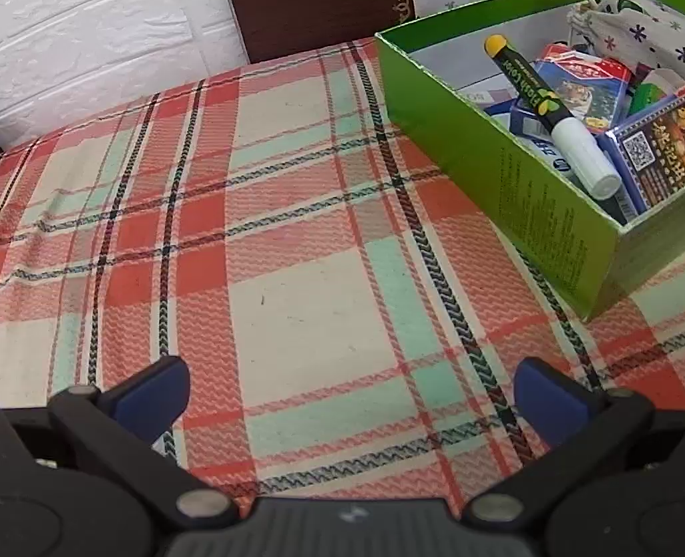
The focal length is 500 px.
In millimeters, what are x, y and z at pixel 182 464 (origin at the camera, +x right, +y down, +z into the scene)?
(-76, 89, 218)

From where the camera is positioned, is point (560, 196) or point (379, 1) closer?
point (560, 196)

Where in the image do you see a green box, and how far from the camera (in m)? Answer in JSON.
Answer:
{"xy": [537, 207], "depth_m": 0.220}

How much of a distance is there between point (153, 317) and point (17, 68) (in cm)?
37.2

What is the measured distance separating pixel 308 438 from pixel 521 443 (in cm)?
9.3

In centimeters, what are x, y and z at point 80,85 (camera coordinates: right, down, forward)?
(-28.4, -20.3, 45.5)

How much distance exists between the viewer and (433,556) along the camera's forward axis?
2.08 inches

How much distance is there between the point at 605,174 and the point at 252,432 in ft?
0.644

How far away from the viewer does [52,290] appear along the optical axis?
303mm

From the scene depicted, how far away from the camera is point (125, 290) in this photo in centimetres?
29.3

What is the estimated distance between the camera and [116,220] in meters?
0.338

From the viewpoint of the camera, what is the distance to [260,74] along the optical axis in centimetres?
43.9

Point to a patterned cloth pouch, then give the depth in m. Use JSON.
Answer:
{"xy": [663, 33], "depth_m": 0.231}

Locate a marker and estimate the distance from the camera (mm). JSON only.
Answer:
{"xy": [553, 118], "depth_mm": 219}

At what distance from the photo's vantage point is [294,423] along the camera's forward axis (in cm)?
22.2

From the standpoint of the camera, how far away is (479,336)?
230 mm

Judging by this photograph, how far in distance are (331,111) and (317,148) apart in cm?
4.7

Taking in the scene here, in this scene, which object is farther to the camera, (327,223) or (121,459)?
(327,223)

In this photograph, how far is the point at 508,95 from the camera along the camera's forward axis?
32.7cm

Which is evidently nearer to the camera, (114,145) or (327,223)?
(327,223)
